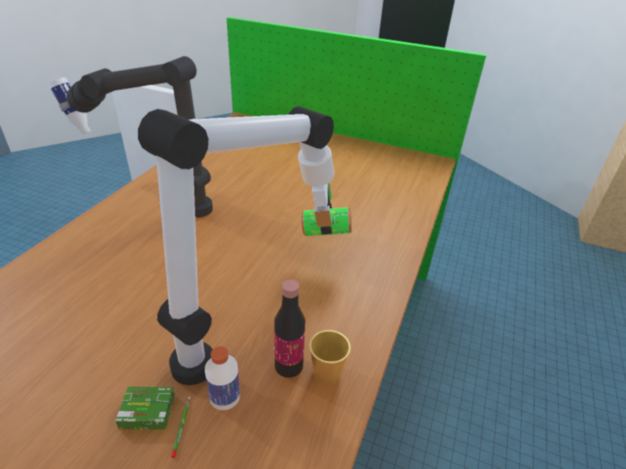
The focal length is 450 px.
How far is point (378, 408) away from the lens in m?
1.57

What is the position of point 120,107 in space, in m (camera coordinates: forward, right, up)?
(1.982, -0.849, 0.562)

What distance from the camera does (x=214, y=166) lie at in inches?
63.19

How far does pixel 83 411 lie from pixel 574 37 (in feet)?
8.86

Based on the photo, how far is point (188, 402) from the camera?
85.8 centimetres

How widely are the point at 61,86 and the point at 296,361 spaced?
108.3 cm

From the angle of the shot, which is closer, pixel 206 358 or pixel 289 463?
pixel 289 463

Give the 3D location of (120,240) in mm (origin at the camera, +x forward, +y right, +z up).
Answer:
(1246, -534, -16)

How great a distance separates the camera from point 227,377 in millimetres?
800

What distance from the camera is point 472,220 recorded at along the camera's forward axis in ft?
8.31

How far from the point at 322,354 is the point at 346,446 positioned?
0.19 meters

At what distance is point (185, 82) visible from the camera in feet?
3.70

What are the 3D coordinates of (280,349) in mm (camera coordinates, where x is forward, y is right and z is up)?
(868, -63, -222)

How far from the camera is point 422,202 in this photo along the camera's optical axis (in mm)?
1472

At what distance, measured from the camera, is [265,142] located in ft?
2.56

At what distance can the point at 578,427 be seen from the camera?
5.089 feet

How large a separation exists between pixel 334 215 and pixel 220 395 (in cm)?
50.1

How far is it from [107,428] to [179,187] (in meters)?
0.48

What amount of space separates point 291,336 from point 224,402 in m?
0.18

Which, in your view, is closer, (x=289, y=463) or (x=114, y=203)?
(x=289, y=463)

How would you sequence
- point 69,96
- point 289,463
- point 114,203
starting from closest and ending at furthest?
point 289,463
point 69,96
point 114,203

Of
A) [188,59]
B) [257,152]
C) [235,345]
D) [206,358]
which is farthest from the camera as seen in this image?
[257,152]
